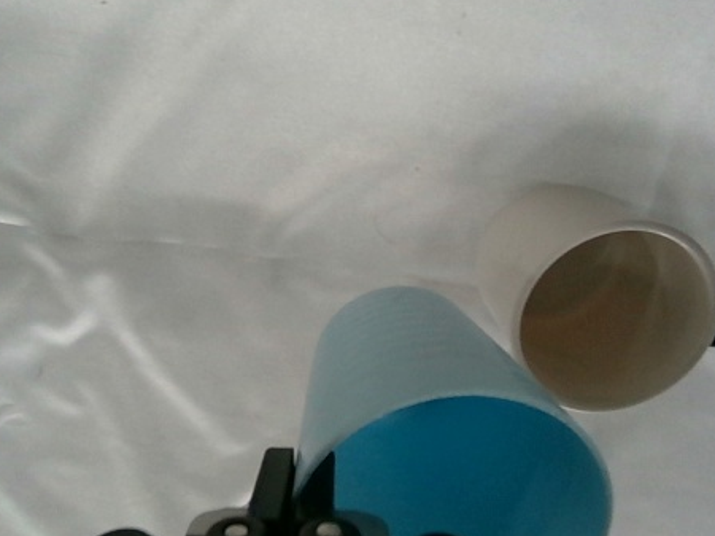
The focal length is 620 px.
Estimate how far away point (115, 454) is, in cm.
38.9
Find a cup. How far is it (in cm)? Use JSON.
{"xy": [602, 298], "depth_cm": 34.4}
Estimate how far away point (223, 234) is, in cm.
33.9
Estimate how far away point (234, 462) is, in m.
0.394
